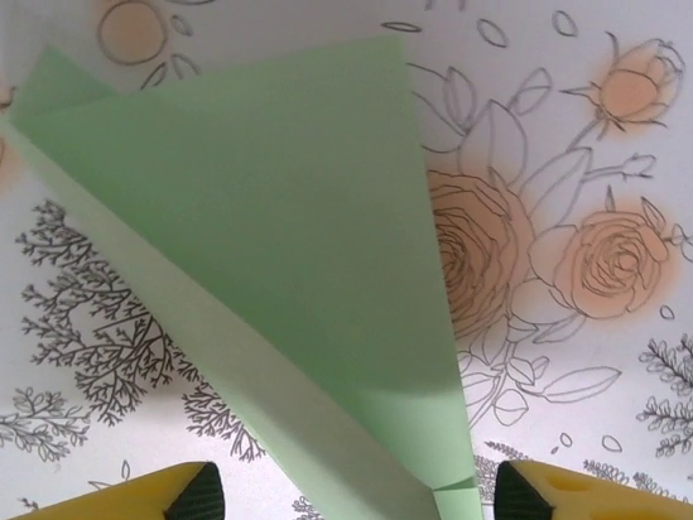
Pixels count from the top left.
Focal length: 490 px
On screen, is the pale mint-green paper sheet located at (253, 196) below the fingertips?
no
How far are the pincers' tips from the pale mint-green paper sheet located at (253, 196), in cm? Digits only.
6.1
